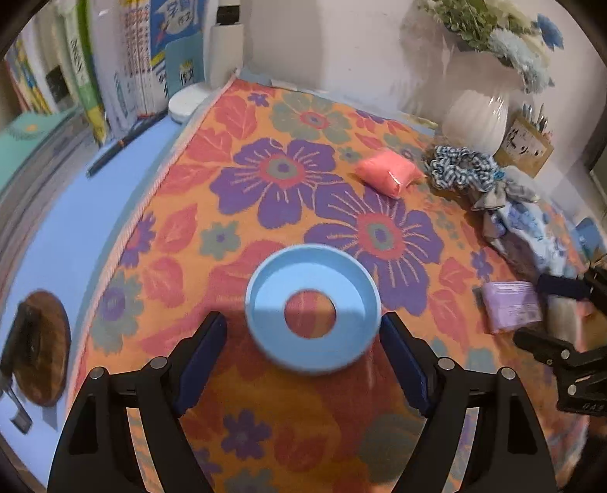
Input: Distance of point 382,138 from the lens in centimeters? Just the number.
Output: 25.0
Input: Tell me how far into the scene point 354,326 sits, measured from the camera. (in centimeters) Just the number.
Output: 12.1
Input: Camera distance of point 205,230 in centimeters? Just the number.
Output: 14.4
